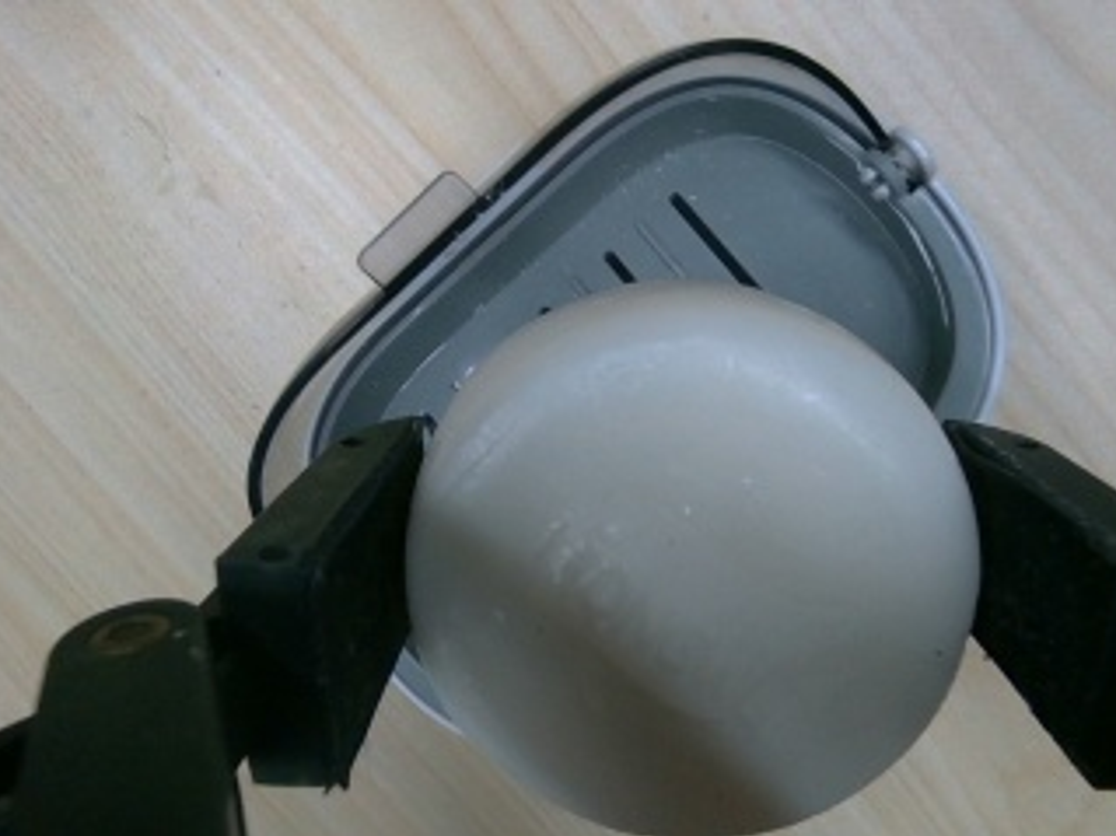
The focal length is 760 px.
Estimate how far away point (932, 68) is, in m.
0.161
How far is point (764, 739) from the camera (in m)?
0.075
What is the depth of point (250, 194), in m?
0.177
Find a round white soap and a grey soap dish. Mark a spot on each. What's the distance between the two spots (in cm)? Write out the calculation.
Round white soap: pixel (694, 522), depth ~ 7.2 cm
Grey soap dish: pixel (722, 173), depth ~ 16.4 cm
Offset in the image plane ~ 6.5 cm
Depth offset = 16.4 - 7.2 = 9.2 cm
Straight-line distance = sqrt(offset in the image plane**2 + depth offset**2) = sqrt(6.5**2 + 9.2**2) = 11.3 cm
